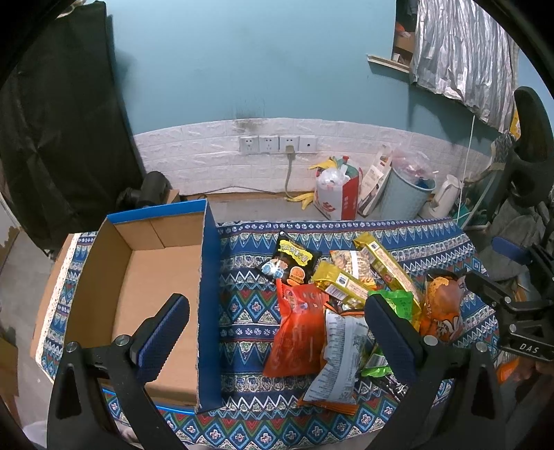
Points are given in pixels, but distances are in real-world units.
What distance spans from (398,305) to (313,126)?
2.510 ft

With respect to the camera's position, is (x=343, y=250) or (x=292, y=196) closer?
(x=343, y=250)

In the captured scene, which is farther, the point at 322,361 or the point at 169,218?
the point at 169,218

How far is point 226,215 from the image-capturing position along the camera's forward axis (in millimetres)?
983

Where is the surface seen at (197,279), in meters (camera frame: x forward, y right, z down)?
(0.360, -0.141, 0.084)

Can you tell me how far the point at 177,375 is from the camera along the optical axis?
24.4cm

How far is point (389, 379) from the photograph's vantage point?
0.738ft

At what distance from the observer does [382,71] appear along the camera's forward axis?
0.58 m

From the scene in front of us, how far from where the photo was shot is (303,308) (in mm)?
275

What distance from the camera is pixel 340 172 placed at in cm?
77.6

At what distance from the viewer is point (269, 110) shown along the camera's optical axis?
738mm

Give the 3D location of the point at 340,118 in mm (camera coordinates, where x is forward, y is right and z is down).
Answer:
(763, 270, -476)

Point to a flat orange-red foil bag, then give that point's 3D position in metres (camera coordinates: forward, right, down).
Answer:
(298,329), at (0.263, 0.030, 0.128)

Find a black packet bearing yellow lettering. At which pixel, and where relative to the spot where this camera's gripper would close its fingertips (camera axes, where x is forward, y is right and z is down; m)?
(294, 260), offset (0.218, 0.032, 0.010)

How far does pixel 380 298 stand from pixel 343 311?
227mm

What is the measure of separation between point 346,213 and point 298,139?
375mm

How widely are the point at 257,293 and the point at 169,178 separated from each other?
0.87 metres

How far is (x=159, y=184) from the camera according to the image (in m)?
0.86

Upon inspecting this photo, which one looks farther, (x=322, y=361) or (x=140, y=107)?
(x=140, y=107)
